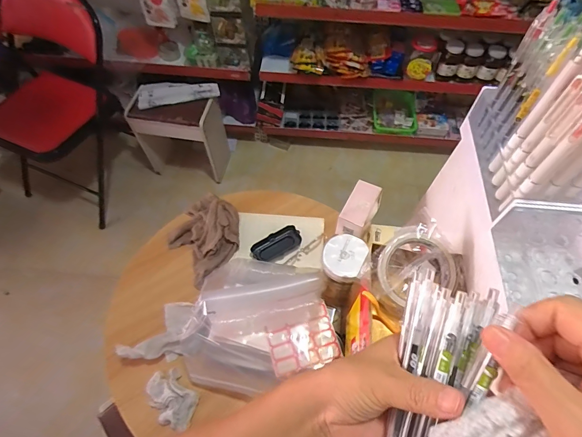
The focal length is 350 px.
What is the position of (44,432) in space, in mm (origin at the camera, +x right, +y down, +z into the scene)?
(-862, 751, 1249)

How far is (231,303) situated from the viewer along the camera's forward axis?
0.620 meters

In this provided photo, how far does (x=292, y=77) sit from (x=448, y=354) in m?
1.420

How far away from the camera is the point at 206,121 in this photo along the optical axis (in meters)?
1.403

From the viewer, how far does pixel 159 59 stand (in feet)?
4.944

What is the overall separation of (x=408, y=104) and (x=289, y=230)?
1.252m

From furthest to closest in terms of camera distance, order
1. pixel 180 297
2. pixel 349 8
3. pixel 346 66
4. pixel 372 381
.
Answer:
pixel 346 66 → pixel 349 8 → pixel 180 297 → pixel 372 381

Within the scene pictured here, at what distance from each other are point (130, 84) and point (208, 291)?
4.545 feet

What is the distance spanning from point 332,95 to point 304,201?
3.406 feet

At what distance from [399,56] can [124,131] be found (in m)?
1.278

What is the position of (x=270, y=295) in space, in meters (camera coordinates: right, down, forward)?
(-0.037, 0.140, 0.633)

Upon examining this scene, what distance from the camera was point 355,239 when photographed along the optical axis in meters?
0.603

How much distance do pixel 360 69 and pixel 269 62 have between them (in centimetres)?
39.4

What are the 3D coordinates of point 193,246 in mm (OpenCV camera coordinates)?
(-210, 60, 756)

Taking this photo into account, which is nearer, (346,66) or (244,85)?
(346,66)

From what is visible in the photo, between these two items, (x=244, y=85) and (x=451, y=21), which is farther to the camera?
(x=244, y=85)

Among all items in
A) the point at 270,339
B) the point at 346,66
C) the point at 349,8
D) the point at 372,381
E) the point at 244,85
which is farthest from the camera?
the point at 244,85

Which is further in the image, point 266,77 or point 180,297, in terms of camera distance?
point 266,77

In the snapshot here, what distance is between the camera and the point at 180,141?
62.75 inches

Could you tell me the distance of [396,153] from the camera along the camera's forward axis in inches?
70.10

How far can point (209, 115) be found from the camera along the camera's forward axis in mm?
1418

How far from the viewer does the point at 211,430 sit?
11.28 inches

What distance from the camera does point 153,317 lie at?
27.91 inches
